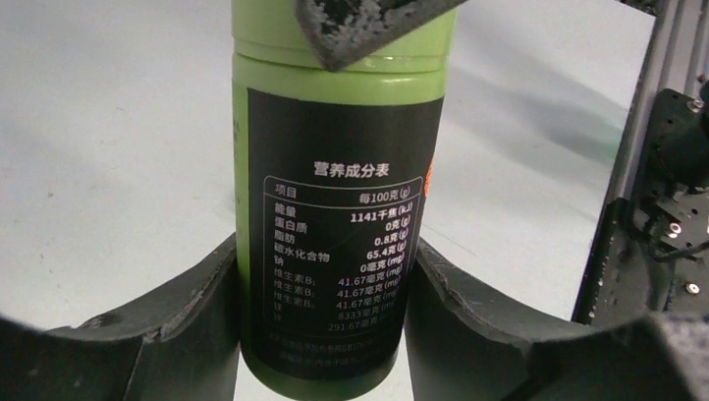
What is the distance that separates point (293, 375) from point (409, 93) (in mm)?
75

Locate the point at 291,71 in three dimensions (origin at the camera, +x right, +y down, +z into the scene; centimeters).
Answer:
(-1.2, -2.5, 8.0)

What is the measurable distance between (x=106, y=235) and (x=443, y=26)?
361mm

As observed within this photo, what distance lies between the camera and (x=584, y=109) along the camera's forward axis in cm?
48.3

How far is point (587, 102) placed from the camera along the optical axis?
489mm

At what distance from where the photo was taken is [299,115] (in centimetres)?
8.3

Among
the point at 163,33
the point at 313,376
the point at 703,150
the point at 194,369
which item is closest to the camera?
the point at 194,369

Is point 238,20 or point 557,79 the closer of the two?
point 238,20

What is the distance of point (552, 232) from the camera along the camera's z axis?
0.414 meters

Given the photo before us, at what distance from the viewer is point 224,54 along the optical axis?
1.476 feet

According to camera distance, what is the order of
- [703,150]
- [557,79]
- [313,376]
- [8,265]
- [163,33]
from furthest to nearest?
[557,79], [163,33], [703,150], [8,265], [313,376]

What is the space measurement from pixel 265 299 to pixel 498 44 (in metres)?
0.496

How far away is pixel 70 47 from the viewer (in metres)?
0.429

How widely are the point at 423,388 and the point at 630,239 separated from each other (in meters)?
0.394

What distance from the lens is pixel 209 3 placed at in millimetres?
480

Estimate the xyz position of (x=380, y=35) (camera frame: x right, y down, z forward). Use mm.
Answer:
(4, -27, 68)

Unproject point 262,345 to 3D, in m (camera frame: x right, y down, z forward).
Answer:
(-0.024, 0.037, 0.109)

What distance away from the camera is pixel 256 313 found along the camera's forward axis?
0.349 ft

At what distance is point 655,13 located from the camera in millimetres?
590

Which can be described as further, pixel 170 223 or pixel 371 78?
pixel 170 223

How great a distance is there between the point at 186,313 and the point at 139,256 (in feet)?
1.023

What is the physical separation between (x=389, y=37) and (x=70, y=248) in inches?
14.82
